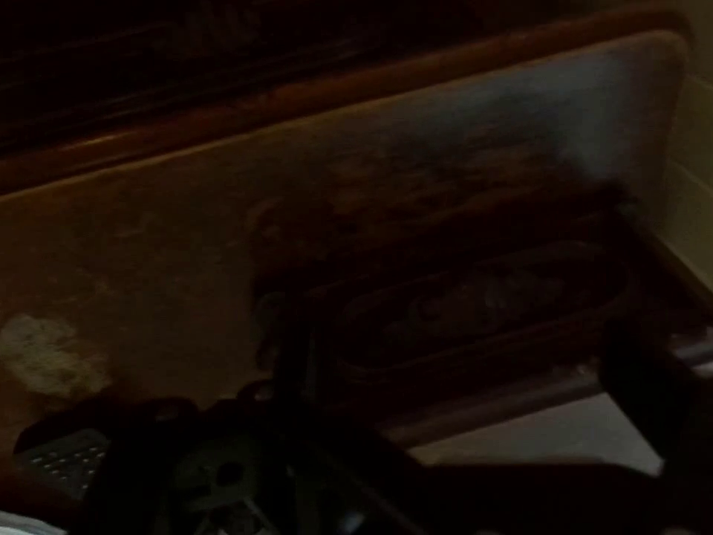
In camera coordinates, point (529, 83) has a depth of 0.263 meters.
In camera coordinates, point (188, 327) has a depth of 0.314 meters.
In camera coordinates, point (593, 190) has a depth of 0.311 meters.
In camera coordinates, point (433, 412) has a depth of 0.225 meters.
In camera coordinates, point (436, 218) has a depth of 0.301 meters.
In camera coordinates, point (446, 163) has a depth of 0.281 meters.
